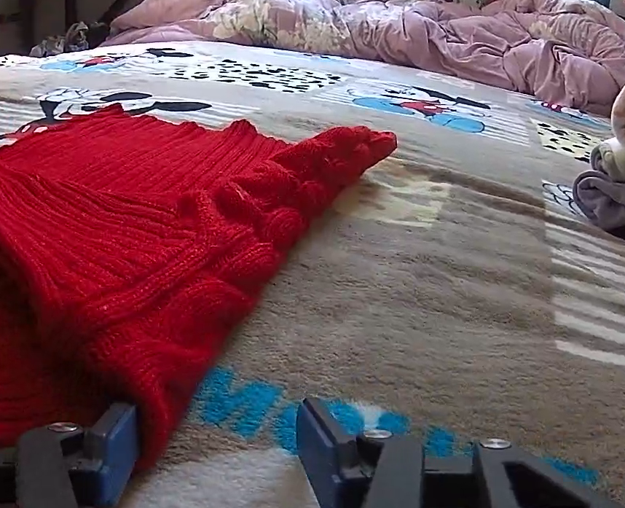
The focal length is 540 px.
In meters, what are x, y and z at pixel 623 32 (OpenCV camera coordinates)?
(0.894, -0.611, 1.245)

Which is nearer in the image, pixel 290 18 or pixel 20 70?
pixel 20 70

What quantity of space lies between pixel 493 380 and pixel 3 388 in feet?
0.595

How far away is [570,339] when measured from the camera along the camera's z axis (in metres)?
0.245

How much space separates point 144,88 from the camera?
2.321 feet

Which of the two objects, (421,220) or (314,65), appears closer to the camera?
(421,220)

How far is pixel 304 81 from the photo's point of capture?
2.854ft

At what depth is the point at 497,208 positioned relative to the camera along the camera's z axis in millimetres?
411

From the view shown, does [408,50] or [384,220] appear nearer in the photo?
[384,220]

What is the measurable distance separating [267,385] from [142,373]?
0.172 ft

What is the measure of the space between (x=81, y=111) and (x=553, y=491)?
56.6 centimetres

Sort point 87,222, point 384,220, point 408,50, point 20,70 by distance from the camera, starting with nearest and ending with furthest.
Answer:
point 87,222, point 384,220, point 20,70, point 408,50

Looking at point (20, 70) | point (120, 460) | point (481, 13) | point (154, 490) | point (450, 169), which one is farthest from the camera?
point (481, 13)

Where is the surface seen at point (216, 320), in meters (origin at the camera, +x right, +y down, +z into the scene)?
(-0.036, 0.025, 0.201)

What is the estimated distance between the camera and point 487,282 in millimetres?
291

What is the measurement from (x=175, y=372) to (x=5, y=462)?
0.303 feet

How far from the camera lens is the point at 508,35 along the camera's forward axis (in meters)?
1.396

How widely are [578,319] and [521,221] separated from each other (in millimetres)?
142

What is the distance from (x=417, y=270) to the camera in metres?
0.289

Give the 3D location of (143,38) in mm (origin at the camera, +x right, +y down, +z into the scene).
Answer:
(-491, -663, 1509)

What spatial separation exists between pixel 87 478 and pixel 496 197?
16.00 inches

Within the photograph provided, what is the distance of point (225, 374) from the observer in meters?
0.195

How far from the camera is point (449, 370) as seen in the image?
21.3 centimetres
